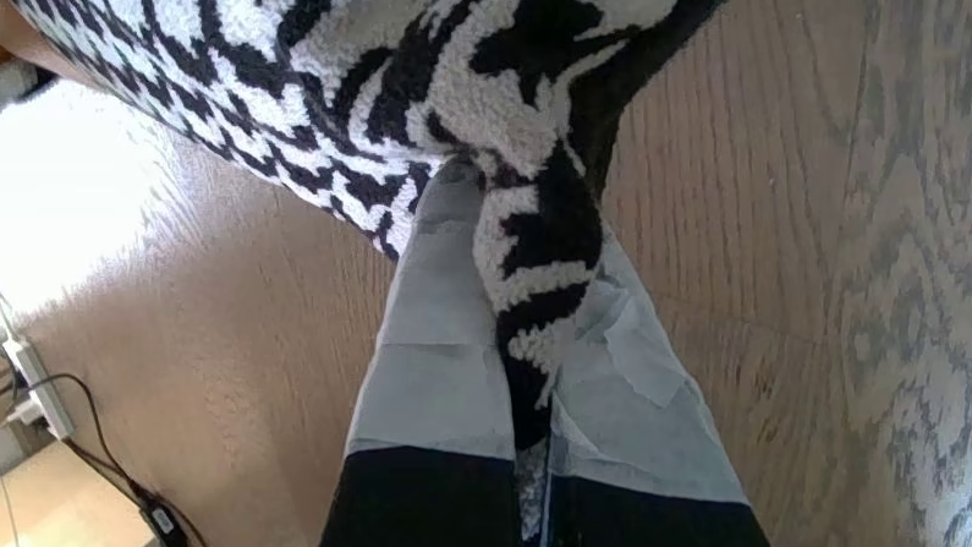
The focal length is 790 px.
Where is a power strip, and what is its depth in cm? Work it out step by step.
Pixel: (22, 357)
Endpoints: (12, 338), (69, 438)
Apparent size = sqrt((69 - 12)^2 + (438 - 338)^2) = 115 px
True size ≈ 21.8 cm
Depth = focal length * true size / apparent size = 790 * 21.8 / 115 = 149.8 cm
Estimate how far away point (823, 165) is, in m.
0.303
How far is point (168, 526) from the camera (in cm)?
127.9
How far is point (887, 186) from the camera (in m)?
0.291
